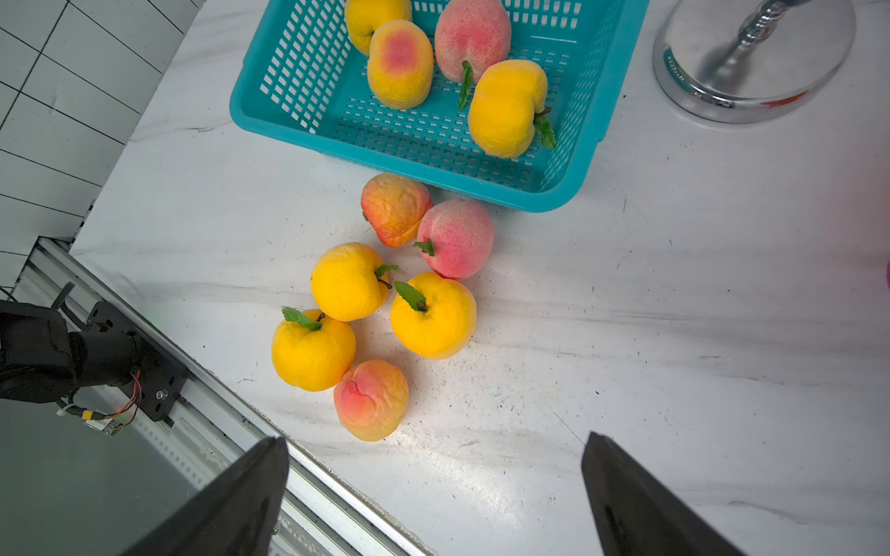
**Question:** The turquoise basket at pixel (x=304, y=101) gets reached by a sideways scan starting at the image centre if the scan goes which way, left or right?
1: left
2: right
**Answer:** 1

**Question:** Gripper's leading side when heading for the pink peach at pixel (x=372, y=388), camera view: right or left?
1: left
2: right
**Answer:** 1

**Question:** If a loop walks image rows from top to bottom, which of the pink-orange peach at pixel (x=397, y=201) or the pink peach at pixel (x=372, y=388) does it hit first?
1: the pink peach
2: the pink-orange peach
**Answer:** 2

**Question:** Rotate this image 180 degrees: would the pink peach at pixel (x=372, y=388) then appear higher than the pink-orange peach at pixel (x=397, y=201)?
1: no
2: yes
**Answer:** 2

